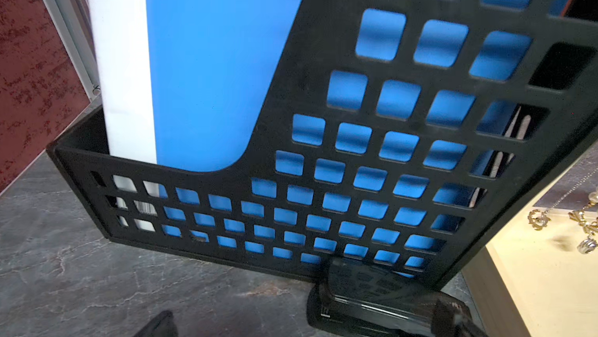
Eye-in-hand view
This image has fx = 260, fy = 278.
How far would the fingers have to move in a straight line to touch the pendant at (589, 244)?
30.9 centimetres
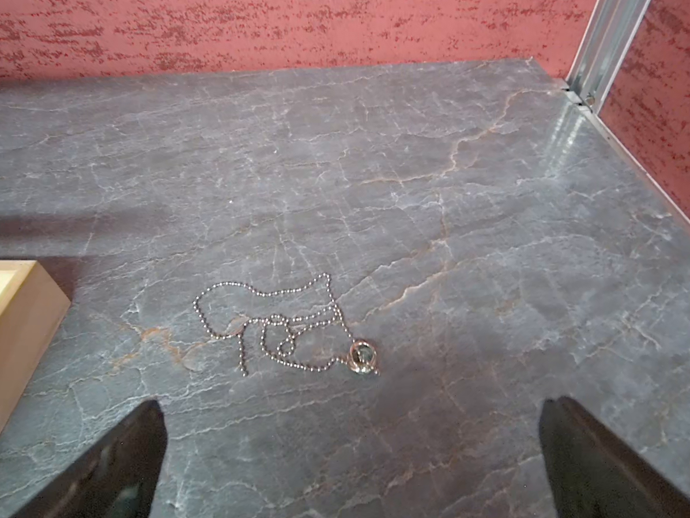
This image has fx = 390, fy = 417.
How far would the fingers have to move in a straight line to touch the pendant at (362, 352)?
12.0 centimetres
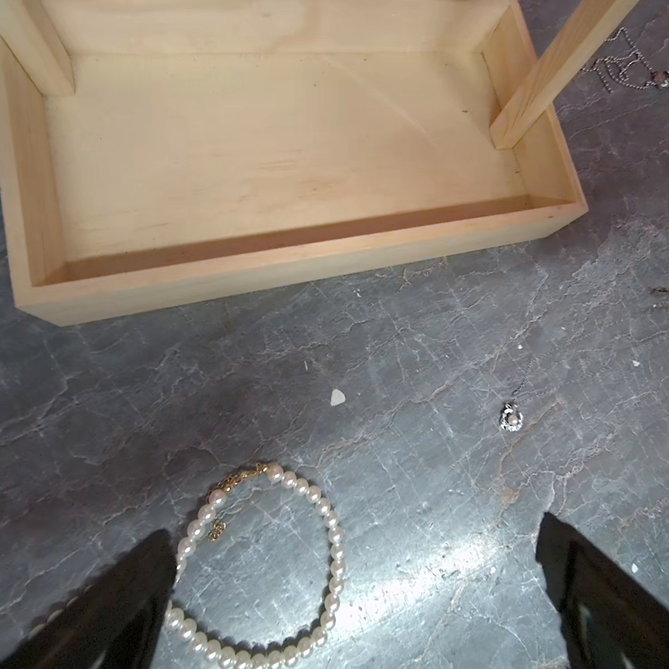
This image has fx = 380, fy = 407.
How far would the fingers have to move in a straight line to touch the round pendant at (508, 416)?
16.9 centimetres
